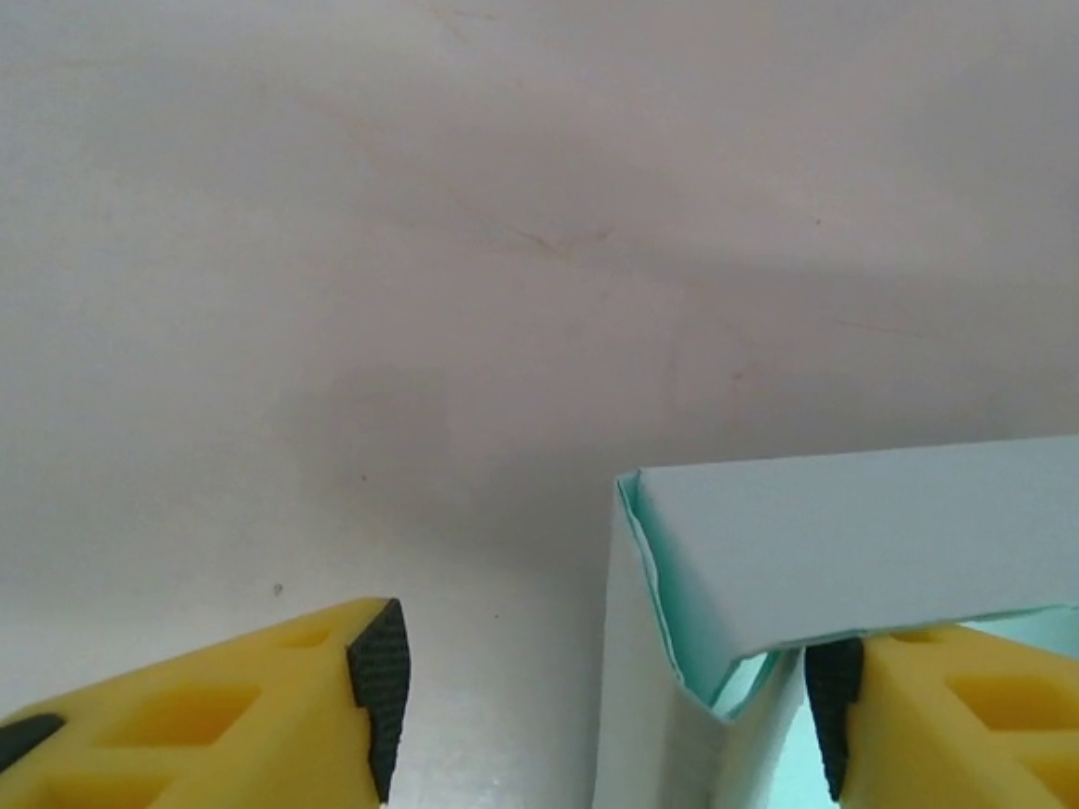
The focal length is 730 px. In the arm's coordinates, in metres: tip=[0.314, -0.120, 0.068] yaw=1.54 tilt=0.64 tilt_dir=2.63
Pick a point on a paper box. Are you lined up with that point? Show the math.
Paper box: pixel (746, 562)
Spot straight below the gripper: (521, 567)
Error right in the picture ≈ 0.012 m
Error up in the picture ≈ 0.010 m
Picture right, in the arm's axes = (cos(yaw), sin(yaw)) = (cos(1.54), sin(1.54)) = (0.031, 1.000)
Picture up, in the arm's axes = (-sin(yaw), cos(yaw)) = (-1.000, 0.031)
Move = error right · picture right + error up · picture up = 0.012 · (0.031, 1.000) + 0.010 · (-1.000, 0.031) = (-0.010, 0.012) m
Goal = tip + move = (0.314, -0.120) + (-0.010, 0.012) = (0.304, -0.108) m
Length of the move = √((-0.010)² + 0.012²) = 0.016 m
Lined up (within 0.02 m)? 0.016 < 0.02, so yes
